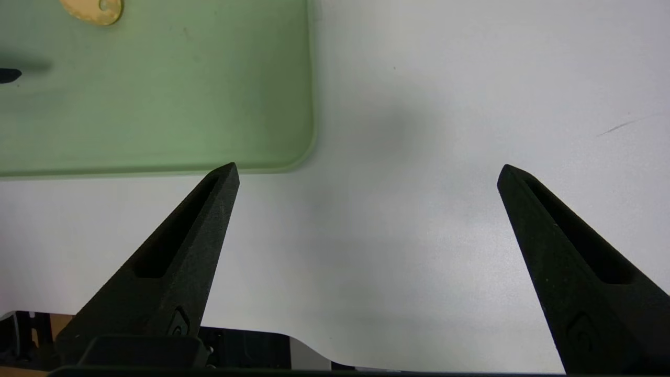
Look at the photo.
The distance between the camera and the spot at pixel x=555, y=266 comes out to 83 millimeters.
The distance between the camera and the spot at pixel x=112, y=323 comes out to 67 millimeters.
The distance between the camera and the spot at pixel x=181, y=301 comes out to 82 millimeters.
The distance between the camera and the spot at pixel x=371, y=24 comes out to 243 millimeters.
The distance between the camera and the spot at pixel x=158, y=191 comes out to 301 millimeters.
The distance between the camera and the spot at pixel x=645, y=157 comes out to 219 millimeters.
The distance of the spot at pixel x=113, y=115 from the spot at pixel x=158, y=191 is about 77 millimeters.
